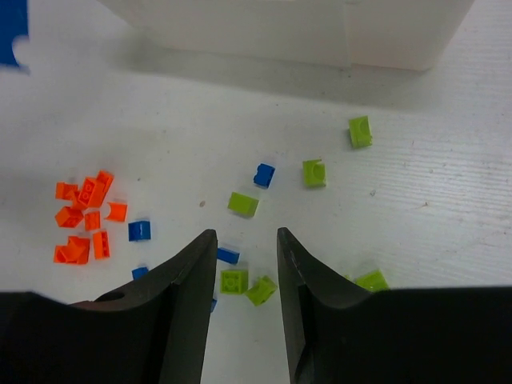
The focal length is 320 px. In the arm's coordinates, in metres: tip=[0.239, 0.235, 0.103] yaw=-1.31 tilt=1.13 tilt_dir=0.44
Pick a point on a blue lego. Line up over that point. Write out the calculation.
Blue lego: pixel (264, 175)
Spot straight below the gripper: (293, 244)
Error right in the picture ≈ -0.017 m
Error up in the picture ≈ 0.051 m
Picture right, in the arm's axes = (cos(yaw), sin(yaw)) = (cos(-1.31), sin(-1.31)) = (0.258, -0.966)
Picture up, in the arm's axes = (-sin(yaw), cos(yaw)) = (0.966, 0.258)
Move = error right · picture right + error up · picture up = -0.017 · (0.258, -0.966) + 0.051 · (0.966, 0.258) = (0.045, 0.030) m
Goal = tip + move = (0.239, 0.235) + (0.045, 0.030) = (0.284, 0.265) m
Length of the move = √(0.045² + 0.030²) = 0.054 m
Already lined up (within 0.02 m)? 0.054 ≥ 0.02, so no
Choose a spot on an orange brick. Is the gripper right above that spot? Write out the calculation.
Orange brick: pixel (93, 223)
Spot straight below the gripper: (293, 244)
Error right in the picture ≈ -0.186 m
Error up in the picture ≈ 0.025 m
Picture right, in the arm's axes = (cos(yaw), sin(yaw)) = (cos(-1.31), sin(-1.31)) = (0.258, -0.966)
Picture up, in the arm's axes = (-sin(yaw), cos(yaw)) = (0.966, 0.258)
Move = error right · picture right + error up · picture up = -0.186 · (0.258, -0.966) + 0.025 · (0.966, 0.258) = (-0.024, 0.186) m
Goal = tip + move = (0.239, 0.235) + (-0.024, 0.186) = (0.215, 0.421) m
Length of the move = √((-0.024)² + 0.186²) = 0.188 m
Lined up (within 0.02 m)? 0.188 ≥ 0.02, so no
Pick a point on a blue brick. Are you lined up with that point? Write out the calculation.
Blue brick: pixel (230, 256)
Spot straight below the gripper: (293, 244)
Error right in the picture ≈ -0.045 m
Error up in the picture ≈ -0.007 m
Picture right, in the arm's axes = (cos(yaw), sin(yaw)) = (cos(-1.31), sin(-1.31)) = (0.258, -0.966)
Picture up, in the arm's axes = (-sin(yaw), cos(yaw)) = (0.966, 0.258)
Move = error right · picture right + error up · picture up = -0.045 · (0.258, -0.966) + (-0.007) · (0.966, 0.258) = (-0.018, 0.042) m
Goal = tip + move = (0.239, 0.235) + (-0.018, 0.042) = (0.221, 0.277) m
Length of the move = √((-0.018)² + 0.042²) = 0.046 m
Lined up (within 0.02 m)? 0.046 ≥ 0.02, so no
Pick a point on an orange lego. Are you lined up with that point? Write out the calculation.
Orange lego: pixel (68, 218)
Spot straight below the gripper: (293, 244)
Error right in the picture ≈ -0.204 m
Error up in the picture ≈ 0.030 m
Picture right, in the arm's axes = (cos(yaw), sin(yaw)) = (cos(-1.31), sin(-1.31)) = (0.258, -0.966)
Picture up, in the arm's axes = (-sin(yaw), cos(yaw)) = (0.966, 0.258)
Move = error right · picture right + error up · picture up = -0.204 · (0.258, -0.966) + 0.030 · (0.966, 0.258) = (-0.024, 0.205) m
Goal = tip + move = (0.239, 0.235) + (-0.024, 0.205) = (0.215, 0.440) m
Length of the move = √((-0.024)² + 0.205²) = 0.206 m
Lined up (within 0.02 m)? 0.206 ≥ 0.02, so no
